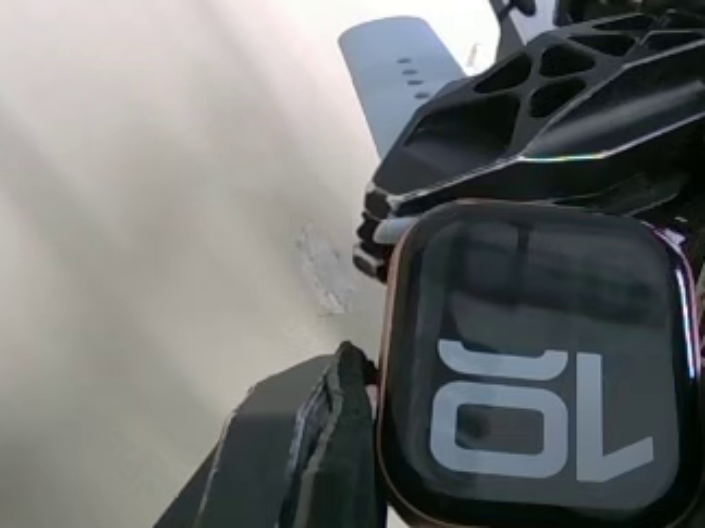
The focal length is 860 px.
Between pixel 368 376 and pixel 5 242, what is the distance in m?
0.082

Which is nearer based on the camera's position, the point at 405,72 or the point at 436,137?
the point at 436,137

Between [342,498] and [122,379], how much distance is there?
3.76 inches

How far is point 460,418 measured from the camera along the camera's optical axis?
0.085 metres

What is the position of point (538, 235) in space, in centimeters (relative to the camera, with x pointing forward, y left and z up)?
(9.9, -2.2, 0.3)

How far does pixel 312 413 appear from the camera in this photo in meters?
0.081

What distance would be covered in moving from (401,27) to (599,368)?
9.9cm

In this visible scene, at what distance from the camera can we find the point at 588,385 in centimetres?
8.7

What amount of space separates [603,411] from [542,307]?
1.4 centimetres

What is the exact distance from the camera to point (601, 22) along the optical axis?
0.133 m

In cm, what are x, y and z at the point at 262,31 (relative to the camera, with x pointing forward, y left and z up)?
(27.3, 2.7, 7.1)

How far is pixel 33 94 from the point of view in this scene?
6.69 inches

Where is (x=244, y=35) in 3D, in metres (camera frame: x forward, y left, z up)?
(0.262, 0.031, 0.067)

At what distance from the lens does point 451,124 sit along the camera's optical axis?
118mm

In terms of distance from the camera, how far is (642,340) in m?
0.090

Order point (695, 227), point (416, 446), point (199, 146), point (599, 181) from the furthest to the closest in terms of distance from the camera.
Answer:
1. point (199, 146)
2. point (695, 227)
3. point (599, 181)
4. point (416, 446)

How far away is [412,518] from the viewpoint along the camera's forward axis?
82 millimetres

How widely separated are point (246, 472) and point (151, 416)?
0.308 feet

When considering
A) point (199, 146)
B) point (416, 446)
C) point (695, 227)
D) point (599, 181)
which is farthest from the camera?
point (199, 146)

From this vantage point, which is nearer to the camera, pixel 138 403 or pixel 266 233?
pixel 138 403

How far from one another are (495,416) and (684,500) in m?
0.020

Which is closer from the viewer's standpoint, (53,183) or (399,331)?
(399,331)

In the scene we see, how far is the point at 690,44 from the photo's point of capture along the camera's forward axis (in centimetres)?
12.1
